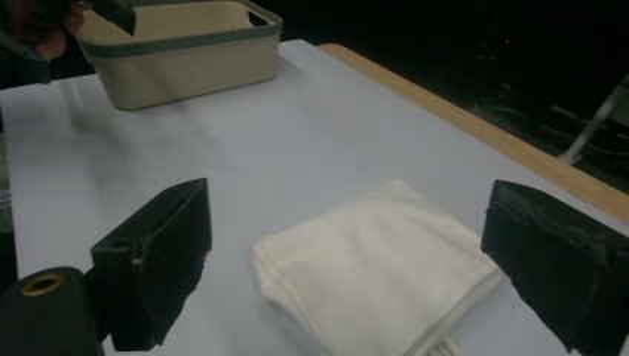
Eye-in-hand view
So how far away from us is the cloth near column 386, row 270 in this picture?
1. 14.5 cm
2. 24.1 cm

2

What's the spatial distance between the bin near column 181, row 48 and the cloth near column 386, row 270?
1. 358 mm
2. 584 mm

1

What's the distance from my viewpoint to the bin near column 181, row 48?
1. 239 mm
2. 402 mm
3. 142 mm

2

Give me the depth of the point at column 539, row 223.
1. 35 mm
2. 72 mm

2

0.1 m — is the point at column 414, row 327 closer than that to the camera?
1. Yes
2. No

2

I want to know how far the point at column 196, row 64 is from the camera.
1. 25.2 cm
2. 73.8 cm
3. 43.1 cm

3

